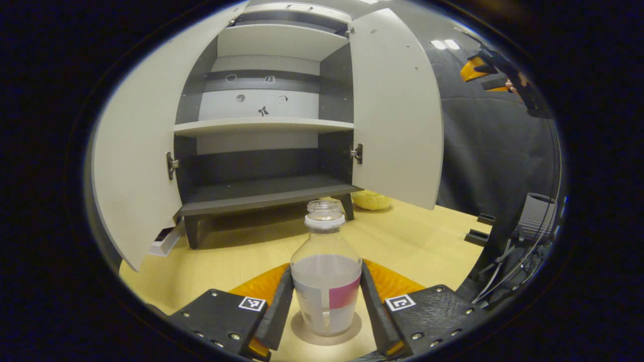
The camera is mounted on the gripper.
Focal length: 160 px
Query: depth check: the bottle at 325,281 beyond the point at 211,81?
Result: no
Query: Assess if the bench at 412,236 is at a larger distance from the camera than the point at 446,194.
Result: no
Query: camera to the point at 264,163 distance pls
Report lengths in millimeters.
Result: 595 mm
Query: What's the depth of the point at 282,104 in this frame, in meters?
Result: 0.584 m
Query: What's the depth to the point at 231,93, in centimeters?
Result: 47.8 cm
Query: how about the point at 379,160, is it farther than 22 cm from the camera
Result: yes
